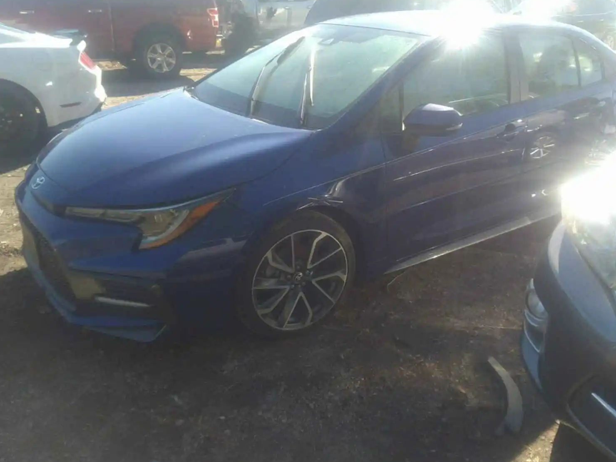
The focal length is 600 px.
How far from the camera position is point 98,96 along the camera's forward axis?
6.22m

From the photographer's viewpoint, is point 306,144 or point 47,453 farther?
point 306,144

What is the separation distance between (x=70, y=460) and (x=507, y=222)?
9.24 ft

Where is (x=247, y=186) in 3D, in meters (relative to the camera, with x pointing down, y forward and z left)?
(-0.21, 2.78, 0.28)

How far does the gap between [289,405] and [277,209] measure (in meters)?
0.89

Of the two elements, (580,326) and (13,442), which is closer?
(580,326)

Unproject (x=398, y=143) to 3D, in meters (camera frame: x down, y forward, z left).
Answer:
(-0.47, 3.19, -0.48)

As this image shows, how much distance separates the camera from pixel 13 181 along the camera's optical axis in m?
5.32

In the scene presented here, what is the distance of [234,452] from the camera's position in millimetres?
2458

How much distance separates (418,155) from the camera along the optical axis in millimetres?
3237

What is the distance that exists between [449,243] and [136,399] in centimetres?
193

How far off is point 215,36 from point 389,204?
8946 mm

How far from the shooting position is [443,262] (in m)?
4.00

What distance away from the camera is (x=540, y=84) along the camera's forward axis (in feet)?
12.8

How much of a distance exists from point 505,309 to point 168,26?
8.89 m

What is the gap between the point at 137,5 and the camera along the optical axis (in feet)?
33.3

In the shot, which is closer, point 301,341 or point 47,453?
point 47,453

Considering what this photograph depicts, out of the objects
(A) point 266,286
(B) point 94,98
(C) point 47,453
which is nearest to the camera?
(C) point 47,453

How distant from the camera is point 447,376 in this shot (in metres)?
2.89

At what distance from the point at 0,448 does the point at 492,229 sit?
2.87 m

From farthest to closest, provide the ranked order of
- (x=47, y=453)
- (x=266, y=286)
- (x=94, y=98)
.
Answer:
(x=94, y=98) > (x=266, y=286) > (x=47, y=453)

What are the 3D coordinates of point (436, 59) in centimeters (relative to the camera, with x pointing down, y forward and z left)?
(-99, 342, -75)

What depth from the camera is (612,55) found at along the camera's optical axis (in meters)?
4.46
